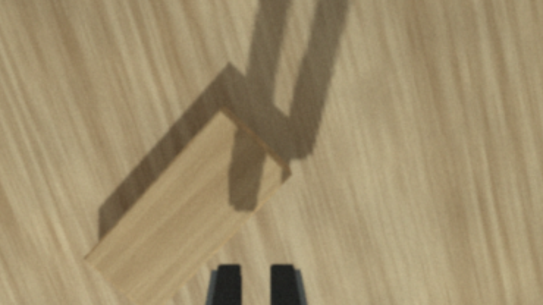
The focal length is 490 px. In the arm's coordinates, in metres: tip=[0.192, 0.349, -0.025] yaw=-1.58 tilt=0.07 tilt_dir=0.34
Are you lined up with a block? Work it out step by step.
Block: at (190, 211)
Where the gripper would land: (258, 238)
Offset right in the image ≈ -0.021 m
Offset up in the image ≈ 0.014 m
Image right, in the arm's axes = (cos(yaw), sin(yaw)) = (cos(-1.58), sin(-1.58)) = (-0.009, -1.000)
Image up, in the arm's axes = (-sin(yaw), cos(yaw)) = (1.000, -0.009)
Move = offset right × image right + offset up × image up = -0.021 × (-0.009, -1.000) + 0.014 × (1.000, -0.009) = (0.014, 0.021) m
Goal = tip + move = (0.192, 0.349) + (0.014, 0.021) = (0.206, 0.370) m
Distance to move = √(0.014² + 0.021²) = 0.025 m
Lined up (within 0.02 m)? 0.025 ≥ 0.02, so no
